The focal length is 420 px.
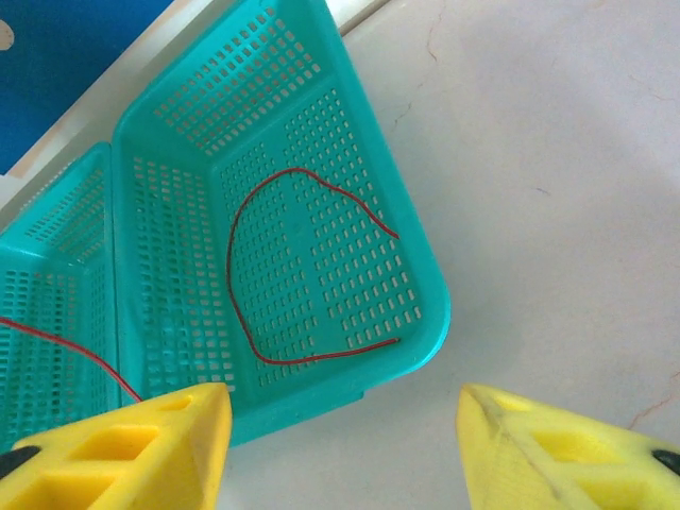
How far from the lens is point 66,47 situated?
0.40 meters

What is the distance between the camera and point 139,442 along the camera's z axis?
0.07 metres

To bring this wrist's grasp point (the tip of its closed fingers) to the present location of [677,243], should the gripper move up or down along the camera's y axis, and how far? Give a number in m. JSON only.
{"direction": "up", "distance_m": 0.040}

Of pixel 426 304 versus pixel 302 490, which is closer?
pixel 426 304

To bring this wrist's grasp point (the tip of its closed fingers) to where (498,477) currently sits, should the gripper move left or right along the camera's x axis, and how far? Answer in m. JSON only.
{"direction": "right", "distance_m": 0.027}

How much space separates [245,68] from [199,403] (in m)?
0.40

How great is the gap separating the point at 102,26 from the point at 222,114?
13.2 centimetres

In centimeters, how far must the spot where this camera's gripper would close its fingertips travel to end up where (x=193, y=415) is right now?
3.4

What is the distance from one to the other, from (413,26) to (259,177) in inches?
8.39

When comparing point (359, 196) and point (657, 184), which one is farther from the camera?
point (359, 196)

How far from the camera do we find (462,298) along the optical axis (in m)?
0.30

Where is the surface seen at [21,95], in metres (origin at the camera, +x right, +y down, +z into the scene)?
(-0.332, -0.168, 0.435)

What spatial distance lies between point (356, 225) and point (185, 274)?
0.18 meters

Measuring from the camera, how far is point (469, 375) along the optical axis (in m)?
0.29

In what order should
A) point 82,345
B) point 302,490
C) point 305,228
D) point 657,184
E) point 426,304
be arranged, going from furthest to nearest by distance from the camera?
point 82,345 → point 305,228 → point 302,490 → point 657,184 → point 426,304

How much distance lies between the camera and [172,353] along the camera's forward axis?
354 millimetres

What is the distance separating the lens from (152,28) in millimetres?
409

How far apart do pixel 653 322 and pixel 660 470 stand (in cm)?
22.9

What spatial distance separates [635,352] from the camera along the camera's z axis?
24.2cm

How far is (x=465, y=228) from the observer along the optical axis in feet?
1.04

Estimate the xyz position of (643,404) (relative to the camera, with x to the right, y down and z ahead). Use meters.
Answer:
(0.174, 0.085, 0.235)

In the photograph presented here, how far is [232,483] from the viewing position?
1.223 ft

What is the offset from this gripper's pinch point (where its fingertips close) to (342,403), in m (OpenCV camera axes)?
(0.001, 0.046, 0.129)

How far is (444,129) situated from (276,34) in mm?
182

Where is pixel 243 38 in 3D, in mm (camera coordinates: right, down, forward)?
(-88, -202, 388)

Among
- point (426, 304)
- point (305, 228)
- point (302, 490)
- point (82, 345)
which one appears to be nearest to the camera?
point (426, 304)

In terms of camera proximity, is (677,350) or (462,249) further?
(462,249)
